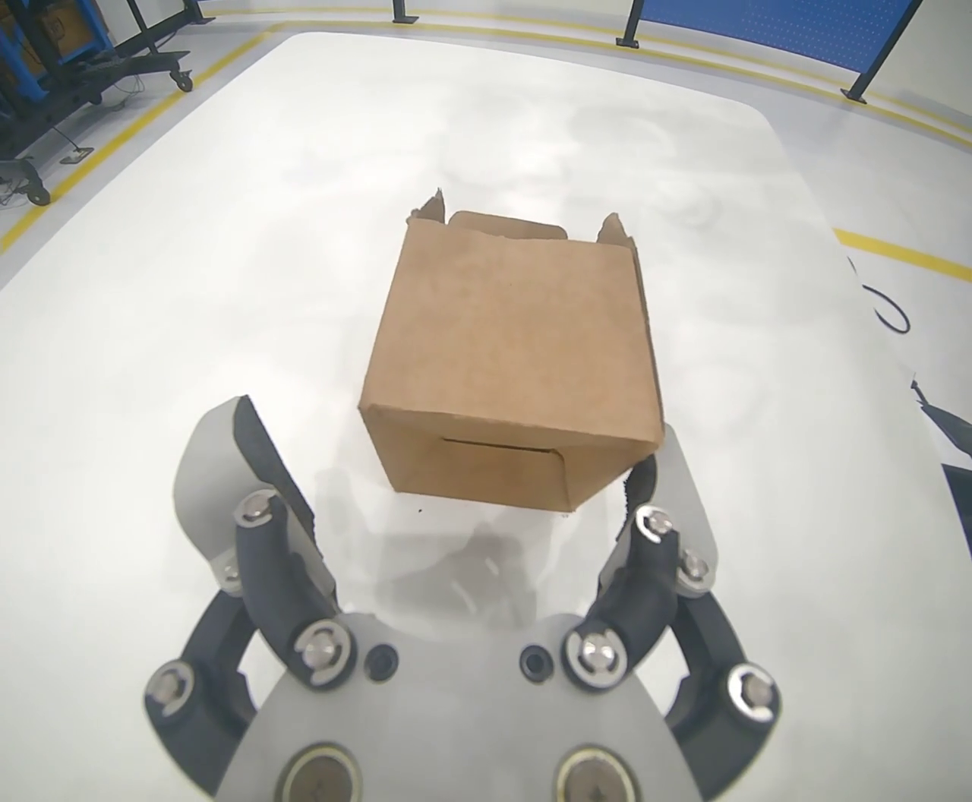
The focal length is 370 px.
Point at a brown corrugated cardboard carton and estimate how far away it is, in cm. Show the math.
Location: (511, 383)
Edges: (376, 336), (654, 372)
Apparent size = √((654 − 376)² + (372 − 336)²) = 280 px
Real size ≈ 7.9 cm
Distance = focal length × real size ÷ apparent size = 370 × 7.9 ÷ 280 = 10.4 cm
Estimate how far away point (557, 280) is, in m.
0.12
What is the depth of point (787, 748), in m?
0.12
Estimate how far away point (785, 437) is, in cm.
18.8
